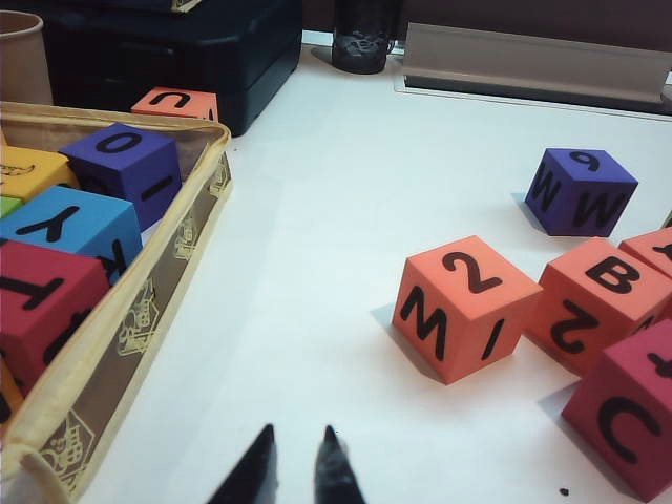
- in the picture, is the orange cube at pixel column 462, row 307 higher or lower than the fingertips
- higher
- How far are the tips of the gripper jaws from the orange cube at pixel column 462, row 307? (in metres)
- 0.148 metres
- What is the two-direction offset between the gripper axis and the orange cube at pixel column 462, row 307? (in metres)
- right by 0.064 metres / down by 0.053 metres
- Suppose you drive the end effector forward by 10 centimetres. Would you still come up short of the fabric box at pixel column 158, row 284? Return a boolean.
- true
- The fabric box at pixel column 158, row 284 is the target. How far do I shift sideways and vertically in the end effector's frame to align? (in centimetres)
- left by 9.3 centimetres / down by 6.0 centimetres
